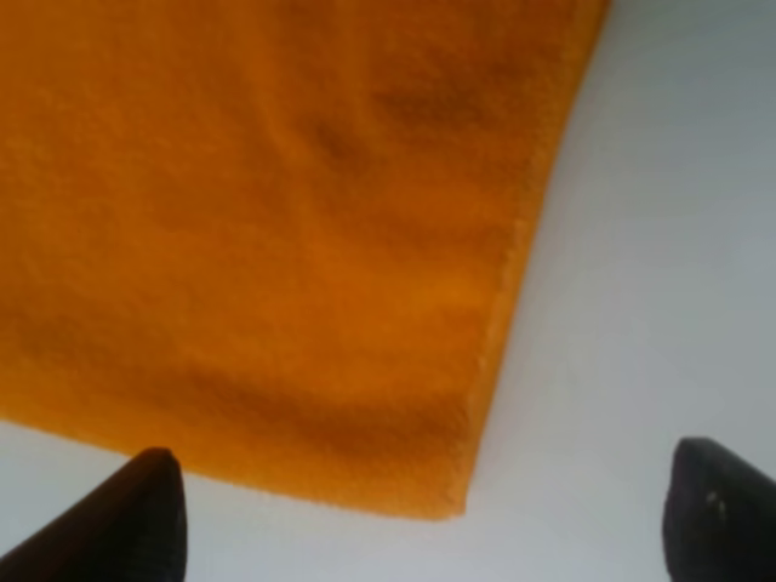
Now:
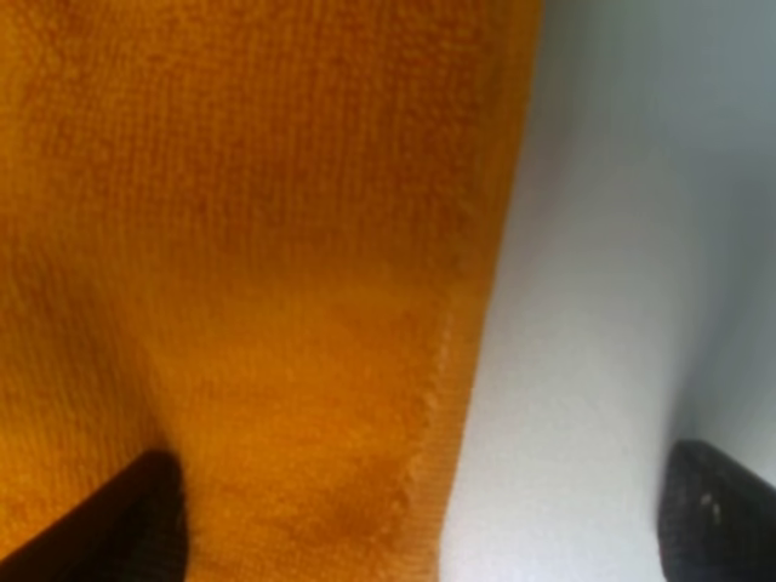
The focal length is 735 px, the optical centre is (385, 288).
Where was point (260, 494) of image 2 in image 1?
[391, 381]
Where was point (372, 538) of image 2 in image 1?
[448, 416]
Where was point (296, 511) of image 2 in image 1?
[409, 394]
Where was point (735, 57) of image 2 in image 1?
[663, 179]
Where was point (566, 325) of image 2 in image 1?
[567, 307]
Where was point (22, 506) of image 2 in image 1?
[264, 371]
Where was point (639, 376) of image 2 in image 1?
[604, 340]
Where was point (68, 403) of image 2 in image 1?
[301, 317]
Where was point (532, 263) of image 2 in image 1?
[552, 272]
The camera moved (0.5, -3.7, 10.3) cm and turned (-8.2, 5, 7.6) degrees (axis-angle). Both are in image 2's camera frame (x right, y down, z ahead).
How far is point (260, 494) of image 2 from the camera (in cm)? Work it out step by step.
Match in image 1: (391, 381)
Lens distortion: small
Corrected for the turn = (391, 381) rotated by (8.2, -5, -7.6) degrees = (332, 278)
Parallax in y = 278 - 494 = -216 px
Pixels from centre = 278 - 288 = -10 px
Depth = (focal length * move down - pixels from centre * move ahead) / parallax = (735 * (-3.7) - (-10) * 10.3) / (-216) = (-2719.5 - (-103)) / (-216) = -2616.5 / (-216) = 12.1 cm
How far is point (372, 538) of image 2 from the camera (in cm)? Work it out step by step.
Match in image 1: (448, 416)
Lens distortion: small
Corrected for the turn = (448, 416) rotated by (8.2, -5, -7.6) degrees = (393, 304)
Parallax in y = 304 - 538 = -234 px
Pixels from centre = 304 - 288 = 16 px
Depth = (focal length * move down - pixels from centre * move ahead) / parallax = (735 * (-3.7) - 16 * 10.3) / (-234) = (-2719.5 - 164.8) / (-234) = -2884.3 / (-234) = 12.3 cm
